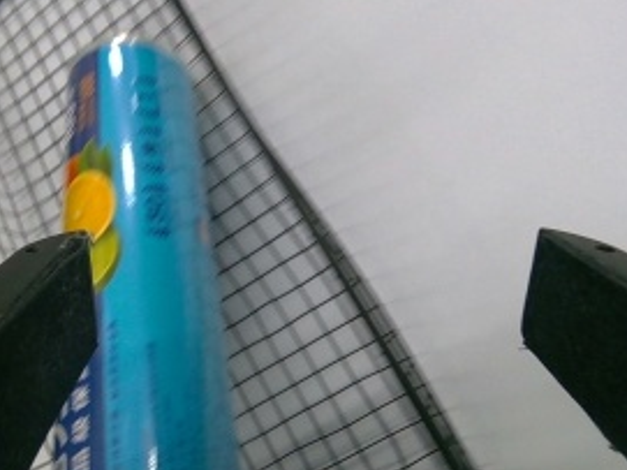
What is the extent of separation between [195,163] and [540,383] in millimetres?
167

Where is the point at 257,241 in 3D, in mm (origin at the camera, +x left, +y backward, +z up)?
(28, -243, -3)

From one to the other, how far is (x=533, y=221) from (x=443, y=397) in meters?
0.08

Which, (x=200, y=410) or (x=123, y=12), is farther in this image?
(x=123, y=12)

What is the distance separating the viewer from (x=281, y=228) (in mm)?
242

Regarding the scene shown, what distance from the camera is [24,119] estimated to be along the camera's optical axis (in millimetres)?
274

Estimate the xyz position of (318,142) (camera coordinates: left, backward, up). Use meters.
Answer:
(-0.002, -0.243, 0.045)

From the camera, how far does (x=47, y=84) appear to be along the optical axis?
0.895 ft

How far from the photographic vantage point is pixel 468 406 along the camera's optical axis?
222 millimetres

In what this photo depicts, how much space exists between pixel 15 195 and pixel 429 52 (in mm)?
235

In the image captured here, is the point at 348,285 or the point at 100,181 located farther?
the point at 348,285

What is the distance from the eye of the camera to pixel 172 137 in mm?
189

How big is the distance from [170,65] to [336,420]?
0.17 meters

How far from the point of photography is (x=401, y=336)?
0.23 m

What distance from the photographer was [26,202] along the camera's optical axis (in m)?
0.27

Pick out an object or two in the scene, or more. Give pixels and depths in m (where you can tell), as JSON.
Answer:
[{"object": "wire basket", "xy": [308, 329]}, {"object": "blue can", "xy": [151, 295], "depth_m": 0.159}]

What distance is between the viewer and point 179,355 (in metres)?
0.15

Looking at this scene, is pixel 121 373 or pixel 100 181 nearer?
pixel 121 373
